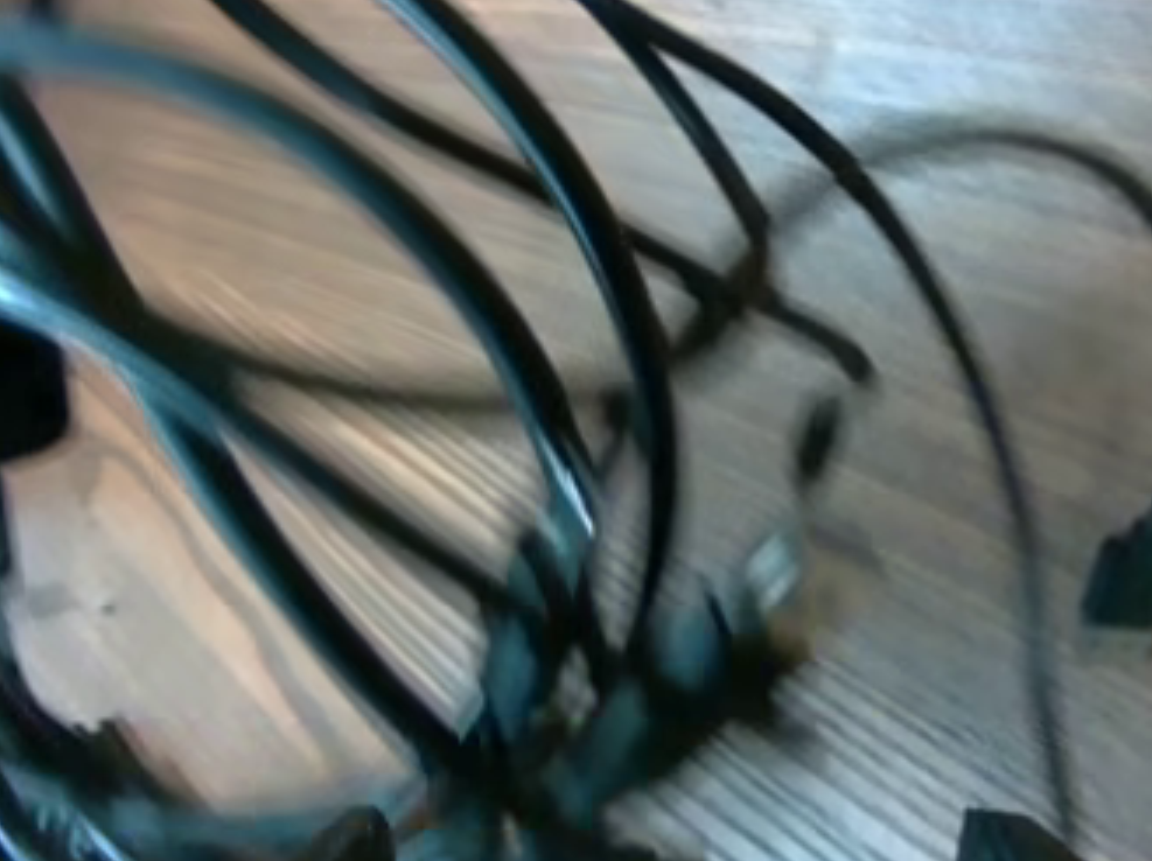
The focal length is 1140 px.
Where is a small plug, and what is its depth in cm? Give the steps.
Location: (1136, 575)
Edges: (1121, 626), (1151, 526)
Span in pixels = √((1151 - 1121)² + (626 - 526)²) = 104 px
Physical span ≈ 2.0 cm
Distance from the camera = focal length · physical span / span in pixels = 1140 · 2.0 / 104 = 21.9 cm
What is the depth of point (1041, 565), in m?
0.225
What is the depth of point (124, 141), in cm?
56.1
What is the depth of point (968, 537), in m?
0.237
